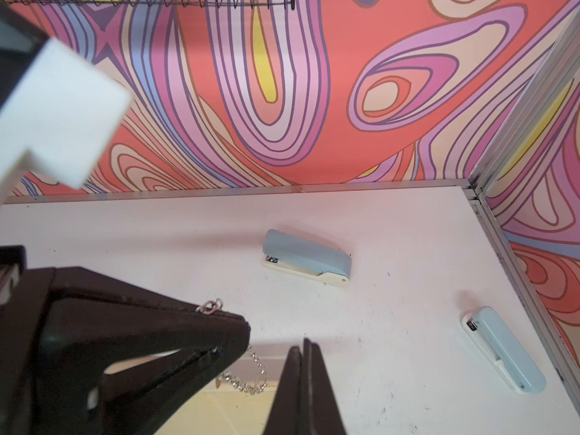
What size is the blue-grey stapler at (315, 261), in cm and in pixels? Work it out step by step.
Physical size: about 14.3 cm
Edge pixels: (263, 246), (349, 271)
Size in the image = sqrt((349 - 263)^2 + (271 - 246)^2) = 90 px
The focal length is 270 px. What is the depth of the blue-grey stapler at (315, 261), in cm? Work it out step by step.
Distance = focal length * physical size / size in the image = 270 * 14.3 / 90 = 42.9 cm
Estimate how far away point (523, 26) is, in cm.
40.1
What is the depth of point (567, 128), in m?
0.428
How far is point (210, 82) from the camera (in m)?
0.441
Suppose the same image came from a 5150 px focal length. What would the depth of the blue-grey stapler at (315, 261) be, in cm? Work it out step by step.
Distance = focal length * physical size / size in the image = 5150 * 14.3 / 90 = 818.3 cm
